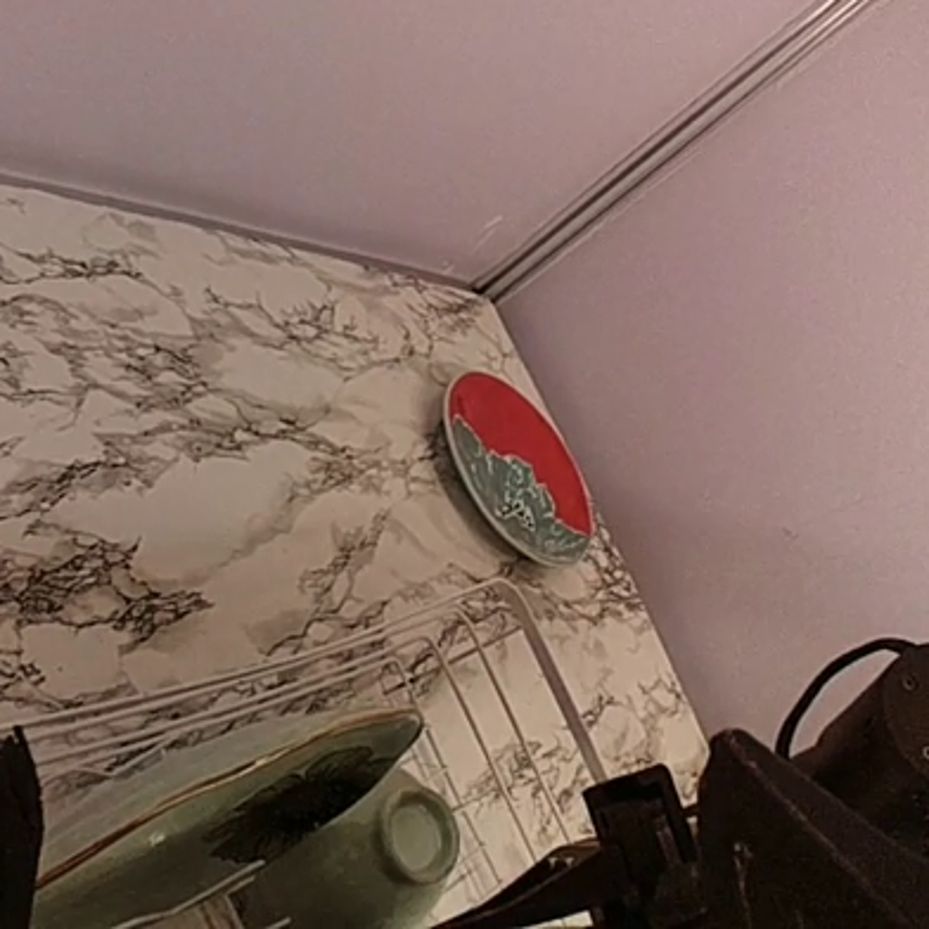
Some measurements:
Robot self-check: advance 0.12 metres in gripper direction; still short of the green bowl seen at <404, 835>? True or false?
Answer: true
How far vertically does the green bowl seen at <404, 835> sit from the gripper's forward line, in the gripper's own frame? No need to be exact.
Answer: 0.26 metres down
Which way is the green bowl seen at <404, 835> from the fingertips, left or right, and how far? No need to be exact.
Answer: 0.02 metres right
